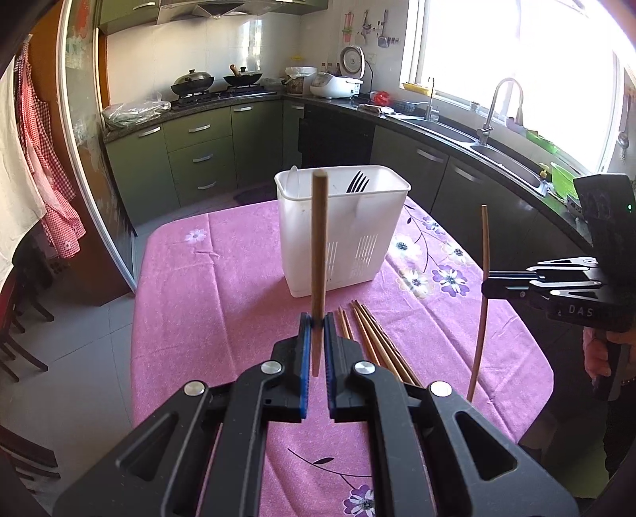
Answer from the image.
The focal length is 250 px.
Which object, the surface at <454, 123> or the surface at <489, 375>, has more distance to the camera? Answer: The surface at <454, 123>.
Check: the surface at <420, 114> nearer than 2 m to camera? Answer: Yes.
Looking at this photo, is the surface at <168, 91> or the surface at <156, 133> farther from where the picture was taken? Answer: The surface at <168, 91>.
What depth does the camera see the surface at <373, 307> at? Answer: 0.327 m.
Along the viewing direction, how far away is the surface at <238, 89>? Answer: 1.462 m.
